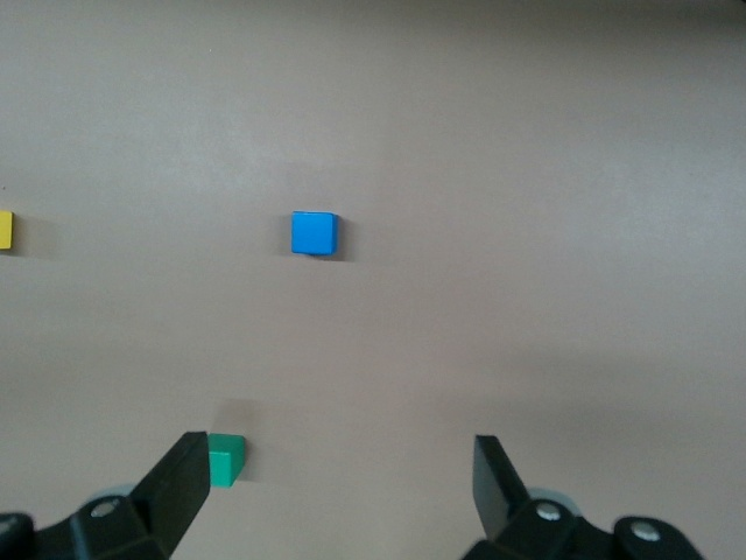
Assuming the lens faces north, is the blue block at (x=315, y=228) east or west of the yellow cube at (x=6, y=216)? -> east
After swapping the blue block at (x=315, y=228) with the yellow cube at (x=6, y=216), is the yellow cube at (x=6, y=216) on the right or left side of the blue block at (x=315, y=228), as seen by the camera? -> right
If a hand at the photo's centre reaches for the green cube at (x=226, y=448), does it go right or left? -> left
